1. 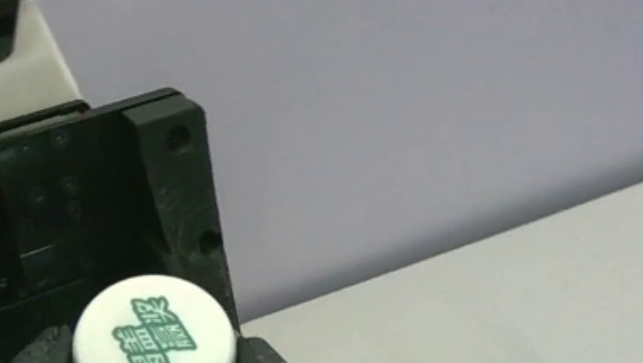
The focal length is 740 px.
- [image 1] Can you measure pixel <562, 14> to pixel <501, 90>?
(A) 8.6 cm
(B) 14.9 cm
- (A) 8.6 cm
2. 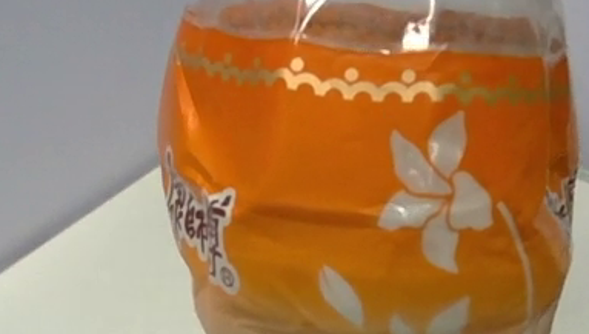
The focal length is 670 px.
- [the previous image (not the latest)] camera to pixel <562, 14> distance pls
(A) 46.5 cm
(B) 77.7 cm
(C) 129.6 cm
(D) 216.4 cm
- (B) 77.7 cm
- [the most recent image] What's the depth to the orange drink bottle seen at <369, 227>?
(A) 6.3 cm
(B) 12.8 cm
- (A) 6.3 cm
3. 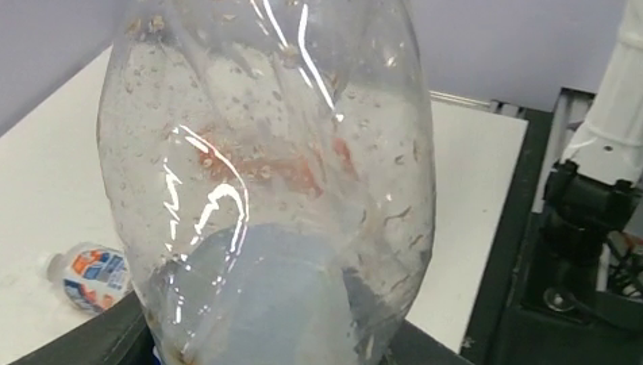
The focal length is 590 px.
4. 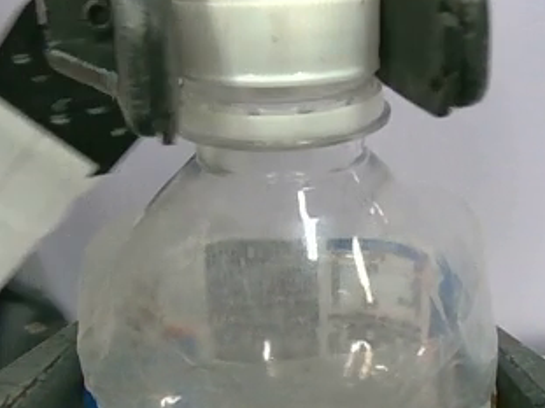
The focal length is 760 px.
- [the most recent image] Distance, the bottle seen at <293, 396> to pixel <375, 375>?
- 1.1 cm
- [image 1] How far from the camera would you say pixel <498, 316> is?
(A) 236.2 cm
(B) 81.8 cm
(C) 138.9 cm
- (B) 81.8 cm
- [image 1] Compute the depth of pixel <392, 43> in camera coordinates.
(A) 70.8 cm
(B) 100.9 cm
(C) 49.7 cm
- (A) 70.8 cm
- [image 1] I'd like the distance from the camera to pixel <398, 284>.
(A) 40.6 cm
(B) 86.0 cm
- (B) 86.0 cm
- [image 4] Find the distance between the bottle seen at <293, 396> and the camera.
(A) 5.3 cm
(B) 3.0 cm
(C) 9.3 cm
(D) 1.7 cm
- (C) 9.3 cm
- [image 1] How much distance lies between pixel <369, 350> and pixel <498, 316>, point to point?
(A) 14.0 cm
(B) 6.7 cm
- (A) 14.0 cm
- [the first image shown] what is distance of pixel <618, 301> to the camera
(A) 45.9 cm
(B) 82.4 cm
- (B) 82.4 cm
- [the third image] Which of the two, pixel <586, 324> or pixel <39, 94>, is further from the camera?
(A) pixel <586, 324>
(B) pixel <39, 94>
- (B) pixel <39, 94>
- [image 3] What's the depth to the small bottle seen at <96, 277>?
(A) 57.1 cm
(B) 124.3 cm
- (A) 57.1 cm
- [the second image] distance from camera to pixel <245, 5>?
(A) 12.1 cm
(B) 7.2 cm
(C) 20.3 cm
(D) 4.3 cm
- (B) 7.2 cm
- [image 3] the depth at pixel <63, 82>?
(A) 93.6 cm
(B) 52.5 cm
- (A) 93.6 cm
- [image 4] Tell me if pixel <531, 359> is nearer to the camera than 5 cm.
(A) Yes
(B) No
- (B) No
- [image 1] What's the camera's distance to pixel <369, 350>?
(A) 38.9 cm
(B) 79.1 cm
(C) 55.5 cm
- (B) 79.1 cm
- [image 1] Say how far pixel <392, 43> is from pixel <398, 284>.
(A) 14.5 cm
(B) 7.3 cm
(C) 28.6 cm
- (C) 28.6 cm
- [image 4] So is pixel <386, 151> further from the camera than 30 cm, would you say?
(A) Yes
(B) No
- (A) Yes
